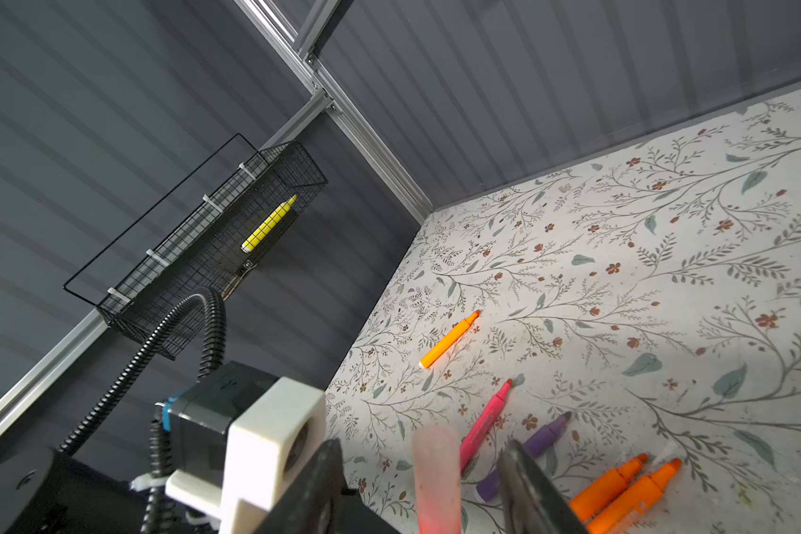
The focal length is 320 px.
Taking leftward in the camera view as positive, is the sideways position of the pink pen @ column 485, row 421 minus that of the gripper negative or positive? negative
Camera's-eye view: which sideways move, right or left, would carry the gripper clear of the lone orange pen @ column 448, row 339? left
